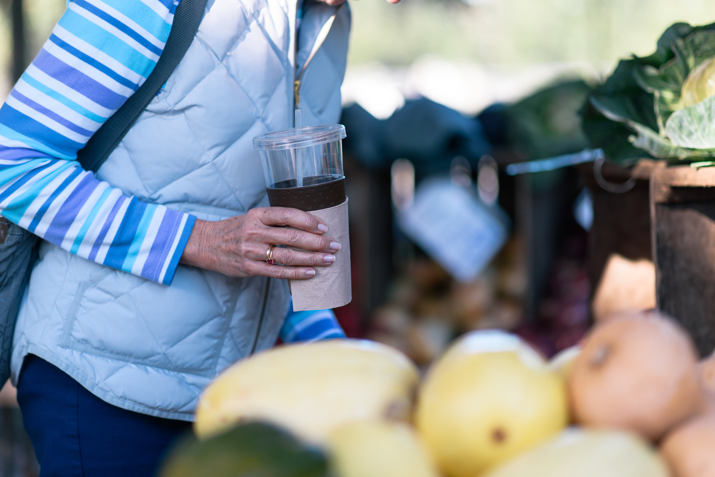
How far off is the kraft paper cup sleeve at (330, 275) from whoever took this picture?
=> 1.061 m
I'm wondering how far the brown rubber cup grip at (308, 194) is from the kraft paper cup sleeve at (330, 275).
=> 0.098 m
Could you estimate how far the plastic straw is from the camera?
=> 1.053 m
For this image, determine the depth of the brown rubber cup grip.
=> 1.026 m
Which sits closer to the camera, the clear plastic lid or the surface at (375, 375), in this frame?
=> The surface at (375, 375)
